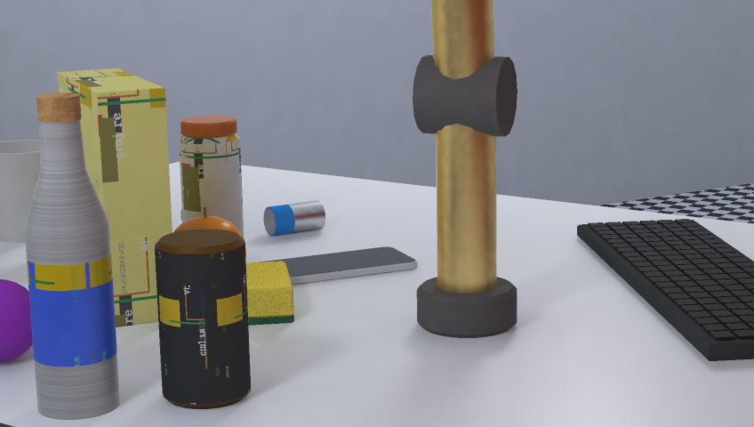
Q: Identify the one closer to the camera: the can near (x=203, y=318) or the battery near (x=294, y=218).
Options: the can | the battery
A: the can
Q: Identify the one closer to the camera: the surface at (x=100, y=232) or the jar near (x=211, y=168).
Options: the jar near (x=211, y=168) | the surface at (x=100, y=232)
A: the surface at (x=100, y=232)
Q: Identify the one closer to the camera: the surface at (x=2, y=190) or the surface at (x=197, y=239).
Options: the surface at (x=197, y=239) | the surface at (x=2, y=190)
A: the surface at (x=197, y=239)
Q: Identify the one closer to the camera: the surface at (x=410, y=418) or the surface at (x=190, y=158).
Options: the surface at (x=190, y=158) | the surface at (x=410, y=418)
A: the surface at (x=410, y=418)
Q: Identify the one closer to the camera: the surface at (x=731, y=229) or the surface at (x=152, y=237).
Options: the surface at (x=731, y=229) | the surface at (x=152, y=237)
A: the surface at (x=152, y=237)
Q: Tell me how far into the scene the phone near (x=347, y=264) sits, measured from the camera.
Options: 3.0 m | 6.4 m | 1.4 m | 0.7 m
A: 1.4 m
Q: Between the battery near (x=294, y=218) and the can near (x=203, y=318), what's the distance?
Options: 1.1 m | 0.6 m
A: 0.6 m
